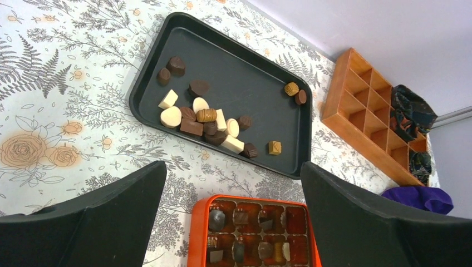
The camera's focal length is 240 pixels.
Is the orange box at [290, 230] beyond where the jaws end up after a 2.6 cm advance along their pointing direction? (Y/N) Y
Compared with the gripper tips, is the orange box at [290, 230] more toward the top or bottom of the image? Bottom
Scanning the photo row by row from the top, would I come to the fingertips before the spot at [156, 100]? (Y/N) N
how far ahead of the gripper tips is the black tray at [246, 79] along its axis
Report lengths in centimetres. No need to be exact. 32 cm
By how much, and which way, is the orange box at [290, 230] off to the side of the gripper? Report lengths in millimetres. Right: 90 mm
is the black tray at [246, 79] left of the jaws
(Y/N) N
